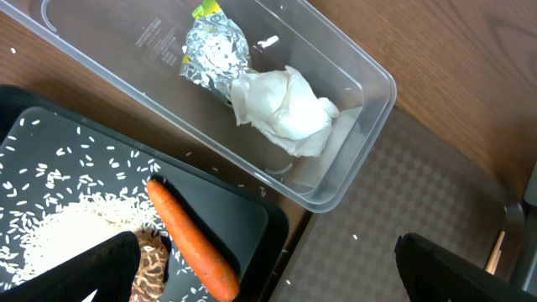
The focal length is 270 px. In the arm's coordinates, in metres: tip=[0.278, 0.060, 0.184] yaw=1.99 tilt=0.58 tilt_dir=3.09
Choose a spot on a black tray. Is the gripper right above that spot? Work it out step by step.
Black tray: pixel (226, 210)
Where the gripper would land: (216, 192)
Error right in the picture ≈ 0.012 m
Error up in the picture ≈ -0.018 m
Picture right, in the arm's axes = (cos(yaw), sin(yaw)) = (cos(1.99), sin(1.99)) = (-0.407, 0.913)
Picture up, in the arm's axes = (-sin(yaw), cos(yaw)) = (-0.913, -0.407)
Move = error right × picture right + error up × picture up = 0.012 × (-0.407, 0.913) + (-0.018) × (-0.913, -0.407) = (0.012, 0.018) m
Goal = tip + move = (0.278, 0.060) + (0.012, 0.018) = (0.290, 0.078) m
Length of the move = √(0.012² + 0.018²) = 0.022 m
Lined up (within 0.02 m)? 0.022 ≥ 0.02, so no
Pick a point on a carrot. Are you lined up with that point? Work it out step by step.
Carrot: pixel (215, 273)
Where the gripper would land: (216, 192)
Error right in the picture ≈ -0.001 m
Error up in the picture ≈ -0.072 m
Picture right, in the arm's axes = (cos(yaw), sin(yaw)) = (cos(1.99), sin(1.99)) = (-0.407, 0.913)
Picture up, in the arm's axes = (-sin(yaw), cos(yaw)) = (-0.913, -0.407)
Move = error right × picture right + error up × picture up = -0.001 × (-0.407, 0.913) + (-0.072) × (-0.913, -0.407) = (0.066, 0.028) m
Goal = tip + move = (0.278, 0.060) + (0.066, 0.028) = (0.344, 0.088) m
Length of the move = √(0.066² + 0.028²) = 0.072 m
Lined up (within 0.02 m)? 0.072 ≥ 0.02, so no
